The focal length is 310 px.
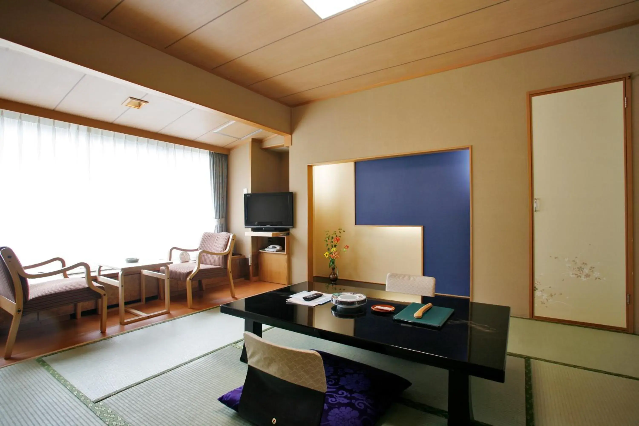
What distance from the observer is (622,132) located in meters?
2.81

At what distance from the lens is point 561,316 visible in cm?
307

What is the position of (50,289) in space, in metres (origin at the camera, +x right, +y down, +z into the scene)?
(-2.37, 0.67, 2.76)

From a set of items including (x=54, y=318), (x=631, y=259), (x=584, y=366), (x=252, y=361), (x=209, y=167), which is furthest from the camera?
(x=209, y=167)

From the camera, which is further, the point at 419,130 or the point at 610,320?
the point at 419,130

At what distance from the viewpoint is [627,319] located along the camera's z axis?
279 cm

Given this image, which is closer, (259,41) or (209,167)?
(259,41)

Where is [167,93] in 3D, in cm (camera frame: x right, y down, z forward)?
(-153, -120, 314)

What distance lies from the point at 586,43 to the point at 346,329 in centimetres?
345

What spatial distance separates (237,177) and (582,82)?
4.71m

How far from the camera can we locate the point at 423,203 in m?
4.31

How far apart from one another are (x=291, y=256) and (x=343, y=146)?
1.86m

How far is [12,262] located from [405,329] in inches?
117

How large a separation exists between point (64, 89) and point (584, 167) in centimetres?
519

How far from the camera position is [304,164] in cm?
475

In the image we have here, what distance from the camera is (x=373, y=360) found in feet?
7.72

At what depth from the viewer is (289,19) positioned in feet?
8.86

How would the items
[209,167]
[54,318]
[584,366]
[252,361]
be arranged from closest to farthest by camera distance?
[252,361], [584,366], [54,318], [209,167]

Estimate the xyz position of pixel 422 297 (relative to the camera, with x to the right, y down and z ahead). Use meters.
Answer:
(0.75, 0.61, 2.28)

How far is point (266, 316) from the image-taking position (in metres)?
1.93

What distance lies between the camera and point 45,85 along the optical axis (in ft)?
10.1

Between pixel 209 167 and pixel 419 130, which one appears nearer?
pixel 419 130

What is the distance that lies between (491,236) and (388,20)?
2.39 metres
